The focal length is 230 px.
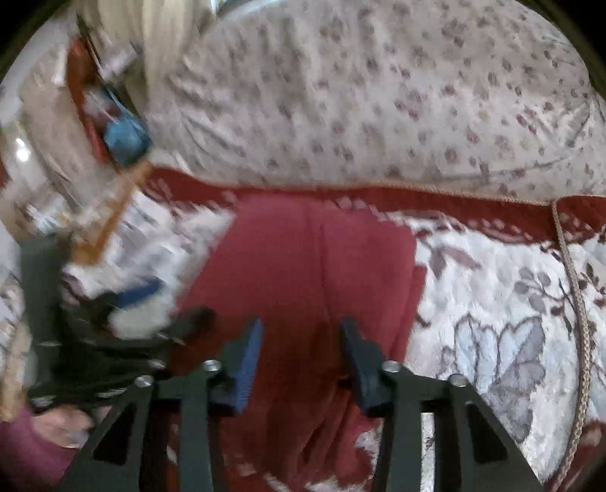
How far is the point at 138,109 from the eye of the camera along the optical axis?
35.33 inches

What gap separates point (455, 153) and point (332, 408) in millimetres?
429

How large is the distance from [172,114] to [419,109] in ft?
2.49

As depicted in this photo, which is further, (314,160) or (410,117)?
(314,160)

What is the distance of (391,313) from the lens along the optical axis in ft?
0.49

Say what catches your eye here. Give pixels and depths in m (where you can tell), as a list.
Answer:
- blue bag (125, 140): 0.748 m
- cord (580, 303)

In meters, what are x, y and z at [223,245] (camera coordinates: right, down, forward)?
(-0.072, -0.014, 0.214)

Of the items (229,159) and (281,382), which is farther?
(229,159)

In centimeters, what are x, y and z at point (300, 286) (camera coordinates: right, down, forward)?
(0.2, 2.0, 17.4)

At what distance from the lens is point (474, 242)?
0.24 metres

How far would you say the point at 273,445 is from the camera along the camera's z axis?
0.11 metres

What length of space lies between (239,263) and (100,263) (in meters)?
0.47

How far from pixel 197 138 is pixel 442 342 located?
0.73m

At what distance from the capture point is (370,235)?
19.5cm

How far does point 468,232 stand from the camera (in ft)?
0.85

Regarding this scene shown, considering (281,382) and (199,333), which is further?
(199,333)

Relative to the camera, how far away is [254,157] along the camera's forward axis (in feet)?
1.67

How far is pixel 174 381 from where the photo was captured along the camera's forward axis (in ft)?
0.23
